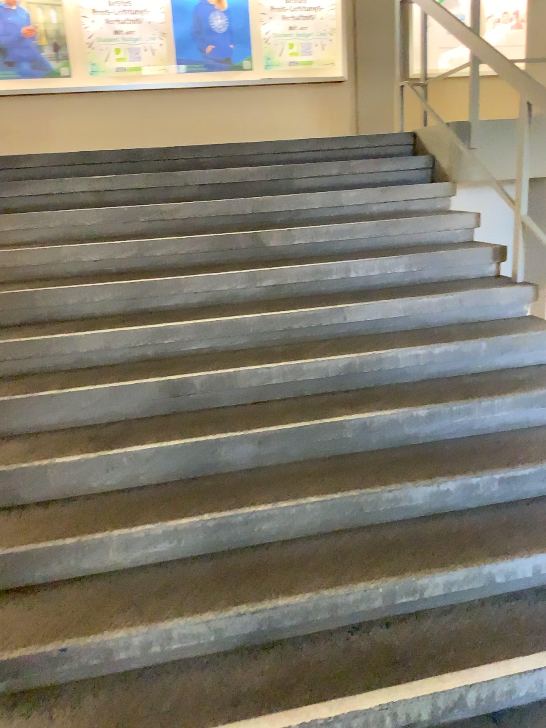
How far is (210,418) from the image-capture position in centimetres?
242

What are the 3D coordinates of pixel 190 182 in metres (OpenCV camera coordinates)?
(-0.49, -1.05, 3.65)

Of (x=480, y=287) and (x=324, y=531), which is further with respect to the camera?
(x=480, y=287)

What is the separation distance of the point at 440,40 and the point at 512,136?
0.89m

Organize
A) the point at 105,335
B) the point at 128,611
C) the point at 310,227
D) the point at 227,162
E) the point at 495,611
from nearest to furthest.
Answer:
1. the point at 128,611
2. the point at 495,611
3. the point at 105,335
4. the point at 310,227
5. the point at 227,162

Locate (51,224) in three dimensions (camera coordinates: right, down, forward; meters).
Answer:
(-1.18, -0.70, 3.23)

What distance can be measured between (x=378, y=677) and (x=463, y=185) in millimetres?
2978

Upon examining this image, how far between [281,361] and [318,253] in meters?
0.87

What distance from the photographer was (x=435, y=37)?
4.07m

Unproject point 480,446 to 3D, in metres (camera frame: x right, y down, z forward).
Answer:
(0.84, 0.36, 2.43)

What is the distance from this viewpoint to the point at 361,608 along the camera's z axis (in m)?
1.93

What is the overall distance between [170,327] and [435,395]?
1206 millimetres

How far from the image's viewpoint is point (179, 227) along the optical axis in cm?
333

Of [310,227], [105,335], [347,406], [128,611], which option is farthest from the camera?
[310,227]

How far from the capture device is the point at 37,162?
3.69 m

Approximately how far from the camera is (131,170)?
3719 millimetres

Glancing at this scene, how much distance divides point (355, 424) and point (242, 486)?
518 mm

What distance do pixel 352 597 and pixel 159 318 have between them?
59.8 inches

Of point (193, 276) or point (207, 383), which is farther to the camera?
point (193, 276)

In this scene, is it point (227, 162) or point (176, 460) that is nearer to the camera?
point (176, 460)

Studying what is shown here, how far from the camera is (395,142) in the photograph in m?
4.10

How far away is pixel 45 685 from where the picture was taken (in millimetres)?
1806

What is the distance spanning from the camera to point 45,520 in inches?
82.3
